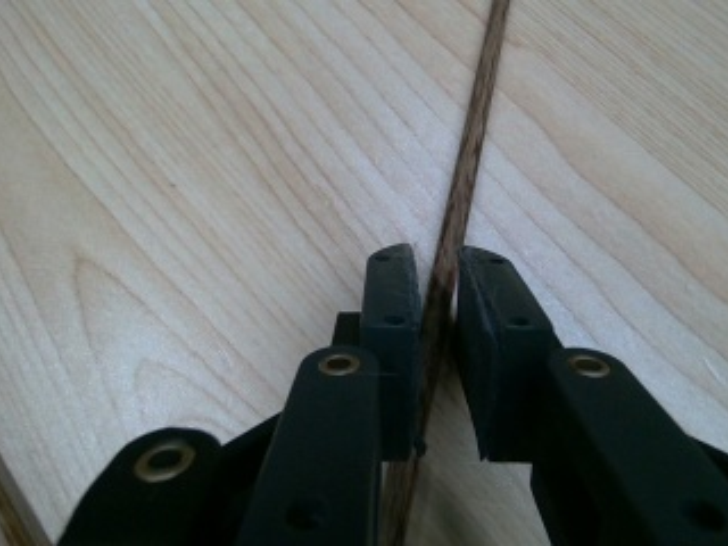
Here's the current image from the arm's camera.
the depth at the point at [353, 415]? Roughly 6.2 centimetres from the viewpoint.
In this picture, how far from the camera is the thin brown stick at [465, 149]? The camera is 12.8 centimetres from the thin brown stick at [465, 149].
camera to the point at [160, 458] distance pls Somewhere near 6.2 centimetres.
